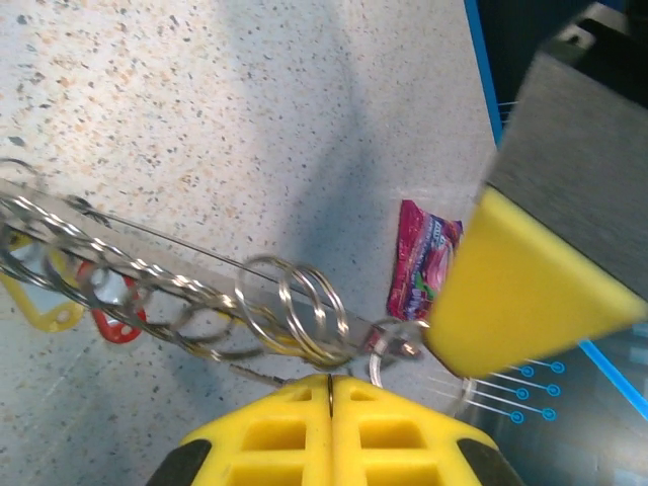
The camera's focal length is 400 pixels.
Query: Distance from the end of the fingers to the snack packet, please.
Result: Distance from the fingertips to the snack packet: 0.345 m.
